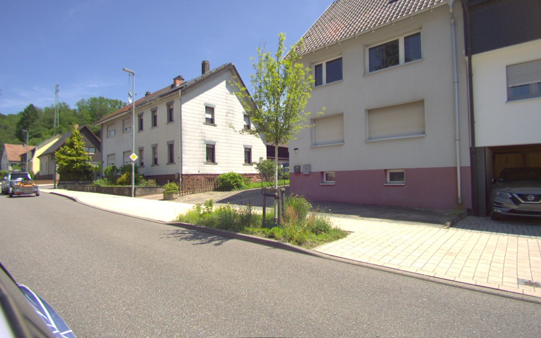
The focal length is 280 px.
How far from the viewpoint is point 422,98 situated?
405 inches

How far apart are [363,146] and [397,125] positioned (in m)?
1.47

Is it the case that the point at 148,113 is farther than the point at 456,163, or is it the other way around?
the point at 148,113

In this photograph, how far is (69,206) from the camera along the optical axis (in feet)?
46.4

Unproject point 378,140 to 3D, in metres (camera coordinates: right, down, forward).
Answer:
(4.49, -1.09, 11.24)

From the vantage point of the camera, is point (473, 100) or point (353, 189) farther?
point (353, 189)

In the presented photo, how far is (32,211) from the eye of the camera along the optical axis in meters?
12.4

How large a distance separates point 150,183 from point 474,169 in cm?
1876

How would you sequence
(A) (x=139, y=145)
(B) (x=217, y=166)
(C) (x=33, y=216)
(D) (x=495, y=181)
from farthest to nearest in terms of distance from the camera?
(A) (x=139, y=145), (B) (x=217, y=166), (C) (x=33, y=216), (D) (x=495, y=181)

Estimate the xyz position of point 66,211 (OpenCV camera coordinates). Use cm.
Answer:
(-878, 185, 1237)

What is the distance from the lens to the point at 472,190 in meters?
9.21

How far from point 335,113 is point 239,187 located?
8.58 meters

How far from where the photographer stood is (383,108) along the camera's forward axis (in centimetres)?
1137

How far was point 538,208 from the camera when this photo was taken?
7.24m

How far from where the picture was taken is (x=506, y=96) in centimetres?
874

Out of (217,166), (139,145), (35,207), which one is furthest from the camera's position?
(139,145)

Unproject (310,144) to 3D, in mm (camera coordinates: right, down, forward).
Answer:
(2107, -1111, 13355)

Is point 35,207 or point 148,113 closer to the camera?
point 35,207

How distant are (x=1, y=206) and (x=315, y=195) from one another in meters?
16.1

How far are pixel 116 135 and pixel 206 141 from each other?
12.3 metres

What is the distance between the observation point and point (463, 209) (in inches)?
367

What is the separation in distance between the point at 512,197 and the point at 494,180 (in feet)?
4.69

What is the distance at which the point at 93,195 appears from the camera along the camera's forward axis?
2081 centimetres
